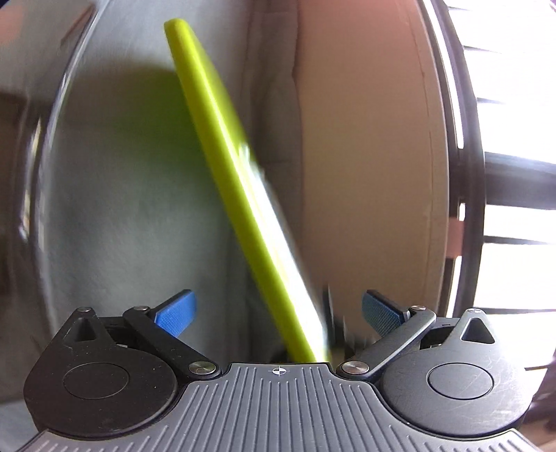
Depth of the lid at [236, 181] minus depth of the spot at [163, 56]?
Roughly -0.117 metres.

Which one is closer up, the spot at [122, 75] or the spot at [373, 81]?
The spot at [122, 75], by the look of it.

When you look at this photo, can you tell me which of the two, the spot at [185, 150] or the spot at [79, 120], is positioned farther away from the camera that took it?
The spot at [185, 150], it's more distant.

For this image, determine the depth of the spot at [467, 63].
0.334 metres, roughly.

